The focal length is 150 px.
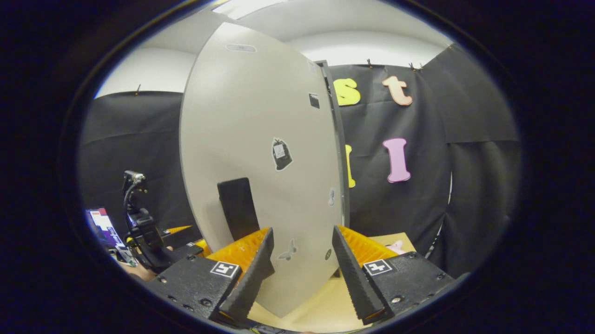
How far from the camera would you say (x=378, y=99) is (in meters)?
1.008

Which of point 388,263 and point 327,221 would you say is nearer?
point 388,263

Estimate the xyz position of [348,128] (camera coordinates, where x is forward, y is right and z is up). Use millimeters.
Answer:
(1052, 380, 366)

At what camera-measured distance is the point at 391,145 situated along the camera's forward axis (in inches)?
36.91

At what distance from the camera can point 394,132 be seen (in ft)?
3.116

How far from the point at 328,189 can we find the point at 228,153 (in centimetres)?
28.3

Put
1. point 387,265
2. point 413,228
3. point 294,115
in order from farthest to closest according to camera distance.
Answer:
point 413,228 → point 294,115 → point 387,265

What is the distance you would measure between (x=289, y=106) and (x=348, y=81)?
47.76 inches

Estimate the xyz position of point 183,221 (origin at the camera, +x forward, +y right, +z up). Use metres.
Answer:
(0.852, -0.902, -0.453)

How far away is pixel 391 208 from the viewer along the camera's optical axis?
0.909 m

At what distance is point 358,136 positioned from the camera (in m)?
1.025

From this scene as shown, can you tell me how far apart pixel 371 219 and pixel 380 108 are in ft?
3.251

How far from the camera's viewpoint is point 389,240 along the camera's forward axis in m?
0.741

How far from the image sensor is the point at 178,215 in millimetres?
847

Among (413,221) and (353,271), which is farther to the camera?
(413,221)

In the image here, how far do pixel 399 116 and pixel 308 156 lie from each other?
111.9cm

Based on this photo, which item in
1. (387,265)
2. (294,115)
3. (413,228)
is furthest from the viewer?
(413,228)

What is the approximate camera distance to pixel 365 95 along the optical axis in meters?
1.039

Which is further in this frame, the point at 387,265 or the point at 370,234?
the point at 370,234

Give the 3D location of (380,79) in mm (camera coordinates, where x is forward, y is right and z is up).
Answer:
(1005, 783, 993)

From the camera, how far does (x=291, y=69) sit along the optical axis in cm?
28.6

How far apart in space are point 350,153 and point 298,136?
82.5 centimetres

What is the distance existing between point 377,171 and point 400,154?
0.801 feet
